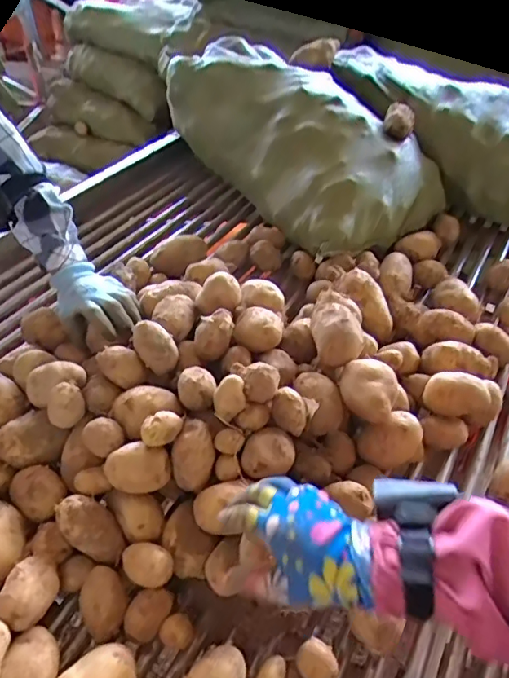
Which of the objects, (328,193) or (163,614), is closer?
(163,614)

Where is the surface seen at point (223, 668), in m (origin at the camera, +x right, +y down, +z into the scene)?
(-0.027, 0.291, 0.470)

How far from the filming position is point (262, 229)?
3.574ft

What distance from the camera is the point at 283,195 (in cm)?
107.3

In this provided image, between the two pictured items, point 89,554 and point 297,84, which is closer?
point 89,554

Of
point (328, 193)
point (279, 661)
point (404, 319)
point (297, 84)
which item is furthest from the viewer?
point (297, 84)

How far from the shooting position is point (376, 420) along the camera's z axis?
0.645 meters

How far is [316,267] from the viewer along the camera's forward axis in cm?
98.1

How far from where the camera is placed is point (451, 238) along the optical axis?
109.8 cm

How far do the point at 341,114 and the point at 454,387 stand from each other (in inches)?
26.74

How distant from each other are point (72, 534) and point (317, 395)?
12.46 inches

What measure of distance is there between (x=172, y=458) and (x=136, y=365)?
135mm

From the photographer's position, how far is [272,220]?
111.2 cm

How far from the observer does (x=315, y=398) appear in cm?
65.7

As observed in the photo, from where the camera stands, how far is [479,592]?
37.3cm

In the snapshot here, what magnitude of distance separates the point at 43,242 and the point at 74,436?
0.338 metres

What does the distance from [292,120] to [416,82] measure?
32.3 centimetres

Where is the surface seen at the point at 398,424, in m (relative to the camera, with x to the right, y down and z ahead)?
(0.173, 0.102, 0.638)

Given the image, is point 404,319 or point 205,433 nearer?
point 205,433

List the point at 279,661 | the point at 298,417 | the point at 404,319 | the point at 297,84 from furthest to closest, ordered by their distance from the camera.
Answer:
the point at 297,84, the point at 404,319, the point at 298,417, the point at 279,661

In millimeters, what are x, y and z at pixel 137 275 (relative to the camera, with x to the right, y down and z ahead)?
(-203, -111, 922)

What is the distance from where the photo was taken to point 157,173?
1.318m

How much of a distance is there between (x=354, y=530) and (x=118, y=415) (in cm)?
31.1
